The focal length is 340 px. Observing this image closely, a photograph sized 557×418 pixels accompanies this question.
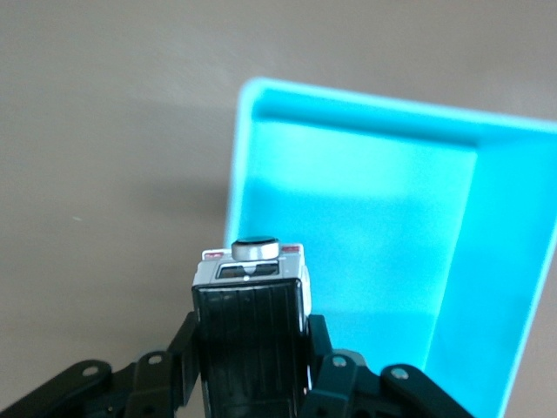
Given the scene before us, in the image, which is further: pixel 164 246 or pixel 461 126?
pixel 164 246

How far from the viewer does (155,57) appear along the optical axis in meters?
0.298

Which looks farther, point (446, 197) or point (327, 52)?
point (446, 197)

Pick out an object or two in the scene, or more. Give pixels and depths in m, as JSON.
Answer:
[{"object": "dark spare wheel", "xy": [254, 248], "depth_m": 0.152}, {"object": "toy", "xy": [251, 301], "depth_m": 0.134}]

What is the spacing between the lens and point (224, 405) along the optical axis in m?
0.137

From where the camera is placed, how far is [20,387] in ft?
1.142

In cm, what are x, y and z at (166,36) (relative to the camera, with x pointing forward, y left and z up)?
(29.5, 10.1, 15.4)

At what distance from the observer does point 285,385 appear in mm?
138

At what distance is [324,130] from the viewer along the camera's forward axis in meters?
0.319

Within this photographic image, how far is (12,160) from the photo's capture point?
305 millimetres

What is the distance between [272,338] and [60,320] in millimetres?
305

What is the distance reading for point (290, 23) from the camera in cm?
30.0

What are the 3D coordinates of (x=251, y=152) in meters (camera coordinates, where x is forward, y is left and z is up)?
(0.318, 0.027, 0.054)

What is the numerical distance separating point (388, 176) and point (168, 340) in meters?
0.282

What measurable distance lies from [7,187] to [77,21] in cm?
16.3

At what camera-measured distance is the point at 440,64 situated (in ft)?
1.040

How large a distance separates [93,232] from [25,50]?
16.8 cm

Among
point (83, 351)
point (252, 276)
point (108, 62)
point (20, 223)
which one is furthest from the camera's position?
point (83, 351)
